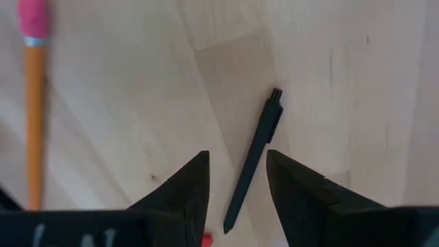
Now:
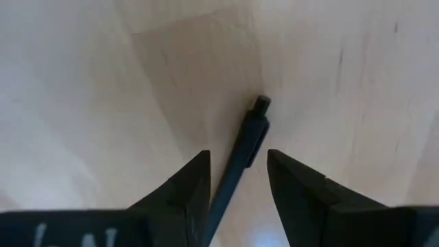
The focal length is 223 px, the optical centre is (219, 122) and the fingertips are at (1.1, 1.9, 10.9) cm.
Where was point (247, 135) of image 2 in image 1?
[266, 117]
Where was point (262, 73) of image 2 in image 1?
[276, 73]
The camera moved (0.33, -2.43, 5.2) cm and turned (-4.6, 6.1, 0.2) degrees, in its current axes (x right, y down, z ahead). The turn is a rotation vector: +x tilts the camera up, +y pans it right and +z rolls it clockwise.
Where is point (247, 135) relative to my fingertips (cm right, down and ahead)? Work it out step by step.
In image 1: (266, 117)
Lens distortion: small
Without the rotation = (266, 117) rotated by (4.6, -6.1, -0.2) degrees = (242, 99)
Shift in y = 99 - 135 = -36 px
Pixels from centre = 99 - 122 = -23 px
Depth = (focal length * move down - pixels from centre * move ahead) / shift = (223 * (-2.43) - (-23) * 5.2) / (-36) = (-541.89 - (-119.6)) / (-36) = -422.29 / (-36) = 11.7 cm
Right of the camera = (x - centre x) * depth / focal length = (247 - 219) * 11.7 / 223 = 1.5 cm
Down from the camera = (y - centre y) * depth / focal length = (135 - 122) * 11.7 / 223 = 0.7 cm
From the fingertips = (right, down, depth) - fingertips = (1.5, 0.7, 11.7) - (1.1, 1.9, 10.9) = (0.4, -1.2, 0.8) cm
If I closed now, would that point be between the fingertips? maybe
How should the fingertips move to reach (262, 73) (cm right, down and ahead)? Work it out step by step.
In image 1: (276, 73)
Lens distortion: small
Without the rotation = (276, 73) rotated by (4.6, -6.1, -0.2) degrees = (252, 55)
Shift in y = 55 - 73 = -18 px
Pixels from centre = 55 - 122 = -67 px
Depth = (focal length * move down - pixels from centre * move ahead) / shift = (223 * (-2.43) - (-67) * 5.2) / (-18) = (-541.89 - (-348.4)) / (-18) = -193.49 / (-18) = 10.7 cm
Right of the camera = (x - centre x) * depth / focal length = (262 - 219) * 10.7 / 223 = 2.1 cm
Down from the camera = (y - centre y) * depth / focal length = (73 - 122) * 10.7 / 223 = -2.4 cm
From the fingertips = (right, down, depth) - fingertips = (2.1, -2.4, 10.7) - (1.1, 1.9, 10.9) = (1.0, -4.3, -0.2) cm
If I closed now, would that point be between the fingertips? no
